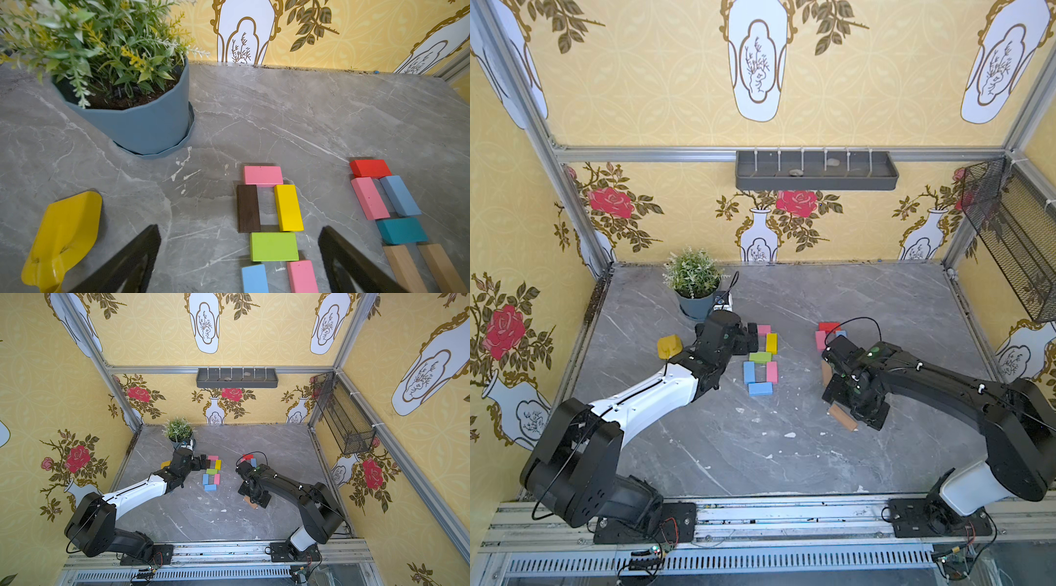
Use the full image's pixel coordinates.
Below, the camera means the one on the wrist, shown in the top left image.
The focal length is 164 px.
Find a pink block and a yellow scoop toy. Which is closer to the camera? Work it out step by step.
Pink block: at (263, 175), depth ≈ 25.8 cm
Yellow scoop toy: at (63, 239), depth ≈ 17.9 cm
Compare the depths: 17.9 < 25.8
Answer: yellow scoop toy
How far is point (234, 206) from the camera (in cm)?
24.2
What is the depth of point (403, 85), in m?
0.463
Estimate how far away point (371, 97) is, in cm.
41.5
